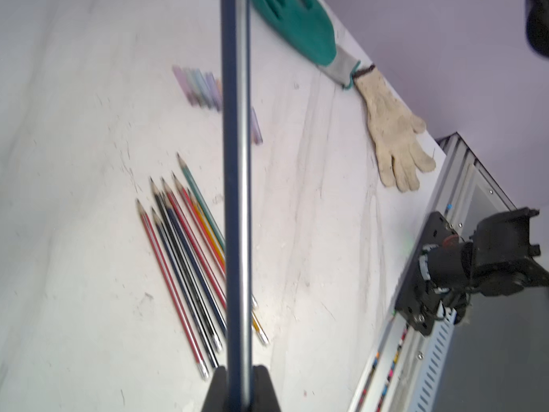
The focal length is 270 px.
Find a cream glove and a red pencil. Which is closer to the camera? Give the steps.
Cream glove: at (394, 126), depth ≈ 47.8 cm
Red pencil: at (142, 212), depth ≈ 28.0 cm
Compare the depths: 28.0 < 47.8
Closer: red pencil
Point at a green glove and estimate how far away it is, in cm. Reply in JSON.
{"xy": [299, 18], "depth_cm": 42.1}
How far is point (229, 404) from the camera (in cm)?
7.1
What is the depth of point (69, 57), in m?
0.285
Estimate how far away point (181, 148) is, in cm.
31.5
